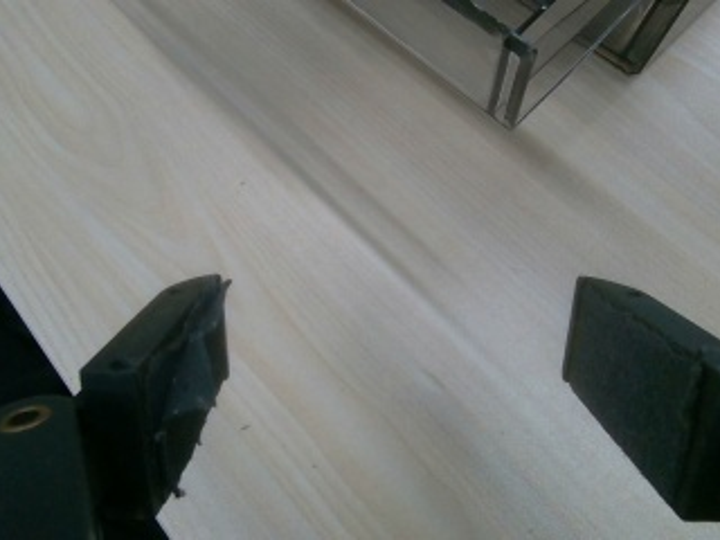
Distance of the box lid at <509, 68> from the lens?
approximately 103 millimetres
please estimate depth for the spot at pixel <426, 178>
approximately 185 millimetres
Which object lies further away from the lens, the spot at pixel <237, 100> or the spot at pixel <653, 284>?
the spot at pixel <237, 100>
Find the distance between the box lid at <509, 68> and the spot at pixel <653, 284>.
approximately 106 millimetres
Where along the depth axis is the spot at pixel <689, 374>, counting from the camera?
approximately 70 millimetres
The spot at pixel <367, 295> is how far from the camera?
approximately 171 millimetres
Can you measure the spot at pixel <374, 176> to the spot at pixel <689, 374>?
approximately 134 millimetres
